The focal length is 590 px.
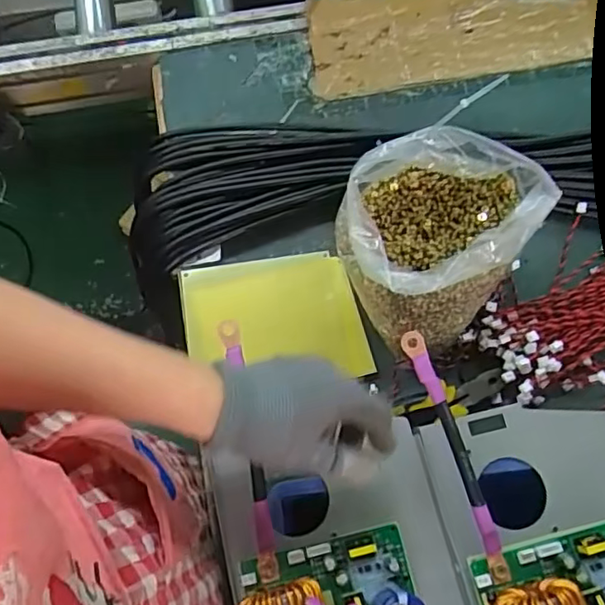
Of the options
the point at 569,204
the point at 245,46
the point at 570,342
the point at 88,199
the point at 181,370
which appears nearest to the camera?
the point at 181,370

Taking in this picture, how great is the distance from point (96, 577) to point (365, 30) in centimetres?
63.7

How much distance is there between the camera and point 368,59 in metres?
0.70

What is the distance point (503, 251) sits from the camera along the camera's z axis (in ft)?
1.60

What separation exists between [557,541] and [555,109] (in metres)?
0.47

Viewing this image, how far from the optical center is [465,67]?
702mm

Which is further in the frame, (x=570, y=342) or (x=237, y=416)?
(x=570, y=342)

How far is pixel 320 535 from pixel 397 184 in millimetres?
305

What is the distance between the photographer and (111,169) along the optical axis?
4.691ft

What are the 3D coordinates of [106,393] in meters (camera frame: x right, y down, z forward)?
(-0.113, 0.052, 0.341)

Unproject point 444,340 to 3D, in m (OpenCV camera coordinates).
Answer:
(0.133, 0.035, 0.557)

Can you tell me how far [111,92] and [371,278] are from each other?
1.482ft

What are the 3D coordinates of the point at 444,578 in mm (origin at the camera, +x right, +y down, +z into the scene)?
(106, 206, 443)

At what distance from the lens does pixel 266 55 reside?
0.68m

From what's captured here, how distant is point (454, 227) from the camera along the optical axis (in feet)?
1.78

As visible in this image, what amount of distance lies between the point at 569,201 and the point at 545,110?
0.411ft

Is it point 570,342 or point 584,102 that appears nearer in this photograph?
point 570,342

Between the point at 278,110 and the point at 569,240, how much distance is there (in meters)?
0.35

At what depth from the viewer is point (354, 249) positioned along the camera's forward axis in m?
0.49

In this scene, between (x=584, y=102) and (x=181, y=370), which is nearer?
(x=181, y=370)

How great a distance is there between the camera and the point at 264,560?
0.44m

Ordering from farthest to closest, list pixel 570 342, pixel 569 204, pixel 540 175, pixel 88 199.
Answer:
pixel 88 199 > pixel 569 204 > pixel 570 342 > pixel 540 175

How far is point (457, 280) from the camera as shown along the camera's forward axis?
491 millimetres
